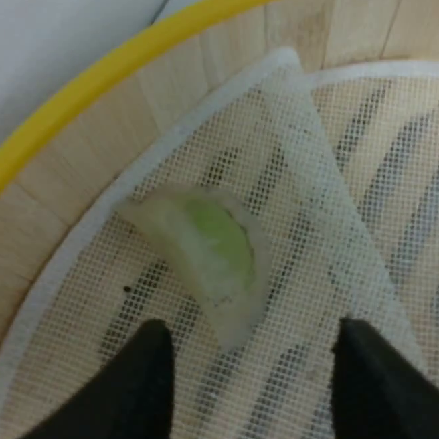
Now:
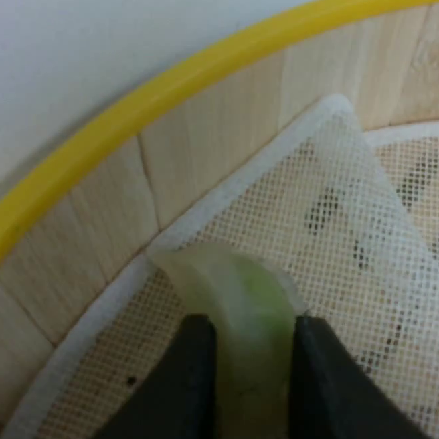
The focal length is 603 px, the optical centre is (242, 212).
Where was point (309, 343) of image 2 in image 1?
on the gripper
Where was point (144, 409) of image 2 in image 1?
on the gripper
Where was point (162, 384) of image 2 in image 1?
on the gripper
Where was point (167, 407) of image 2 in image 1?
on the gripper
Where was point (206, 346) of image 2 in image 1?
on the gripper
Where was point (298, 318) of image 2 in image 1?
on the gripper
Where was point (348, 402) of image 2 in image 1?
on the gripper
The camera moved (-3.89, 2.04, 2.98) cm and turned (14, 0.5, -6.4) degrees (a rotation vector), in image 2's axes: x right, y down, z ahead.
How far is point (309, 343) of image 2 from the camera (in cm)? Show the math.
In image 1: it moves with the camera, so can't triangulate
Depth ≈ 10.1 cm
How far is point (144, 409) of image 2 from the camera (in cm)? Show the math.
In image 1: it moves with the camera, so can't triangulate
Depth ≈ 8.2 cm
